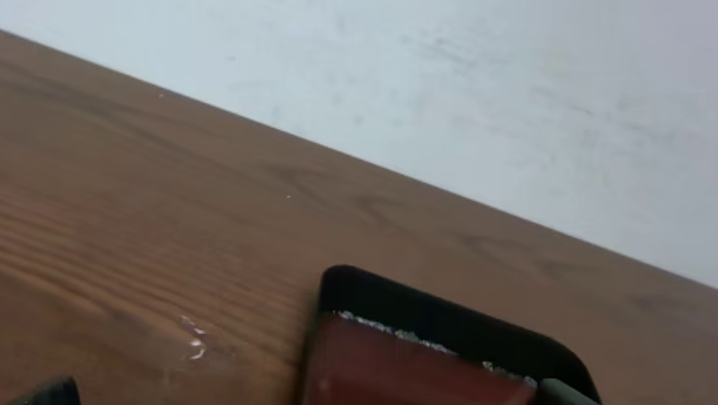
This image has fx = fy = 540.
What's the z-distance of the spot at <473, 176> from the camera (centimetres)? 63.3
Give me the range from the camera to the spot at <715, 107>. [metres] 0.595
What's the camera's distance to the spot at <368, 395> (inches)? 12.5
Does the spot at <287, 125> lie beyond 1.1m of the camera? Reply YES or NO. NO.
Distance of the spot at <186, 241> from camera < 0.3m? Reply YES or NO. NO.
